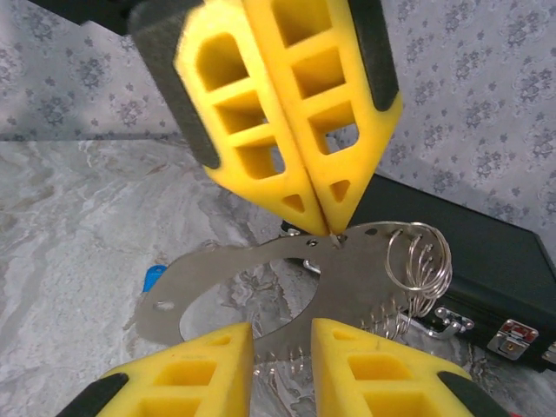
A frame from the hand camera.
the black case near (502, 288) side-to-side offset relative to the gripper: right by 21.2 cm
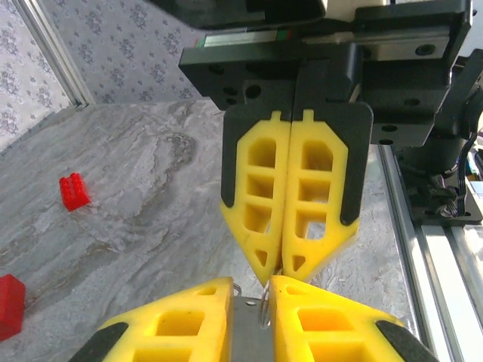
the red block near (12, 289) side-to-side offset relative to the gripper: left by 25.6 cm
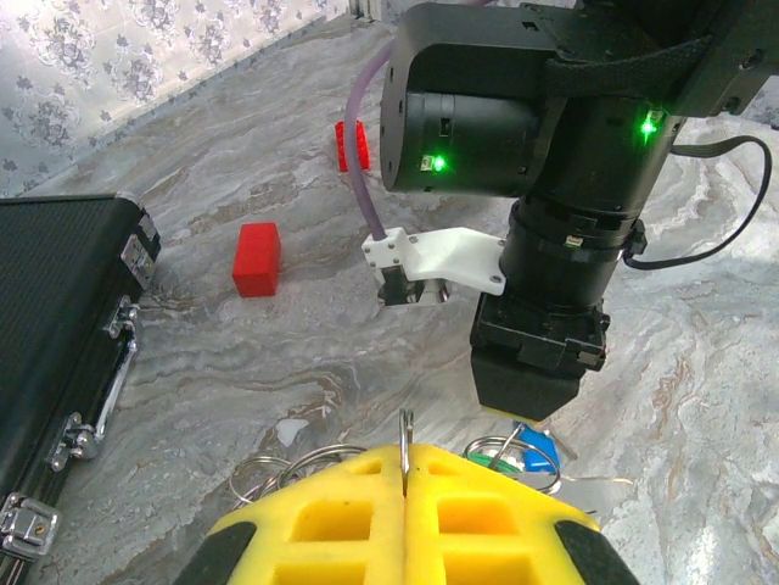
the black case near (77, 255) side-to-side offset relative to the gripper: left by 23.1 cm
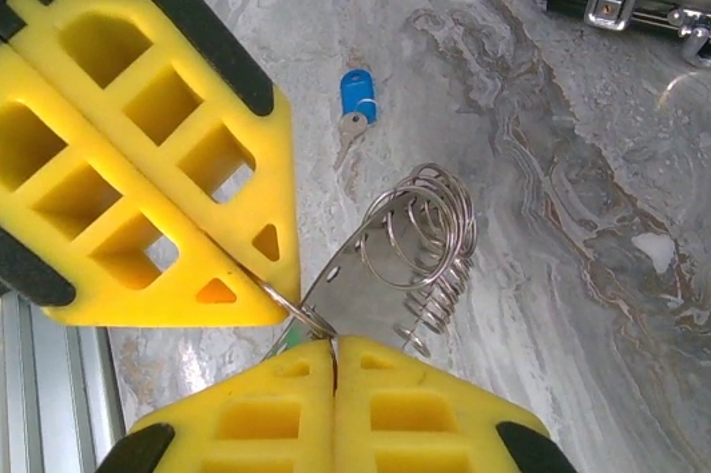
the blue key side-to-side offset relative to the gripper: right by 1.8 cm
